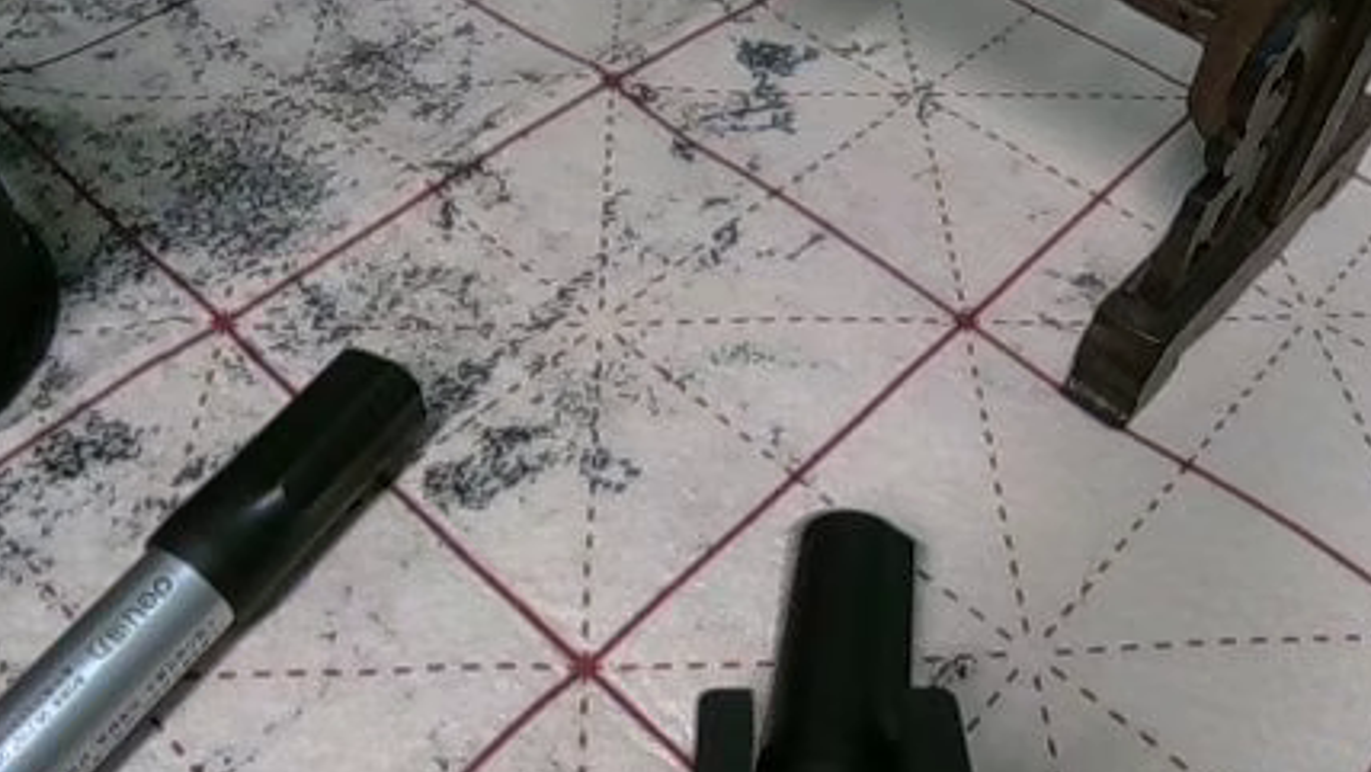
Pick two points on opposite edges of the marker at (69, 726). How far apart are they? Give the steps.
Actual size: about 1.5 cm
Opposite edges: (23, 680), (102, 759)
Size in the image = sqrt((102 - 23)^2 + (759 - 680)^2) = 112 px
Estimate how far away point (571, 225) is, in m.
0.257
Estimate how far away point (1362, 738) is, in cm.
19.2
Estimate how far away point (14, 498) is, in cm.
20.9
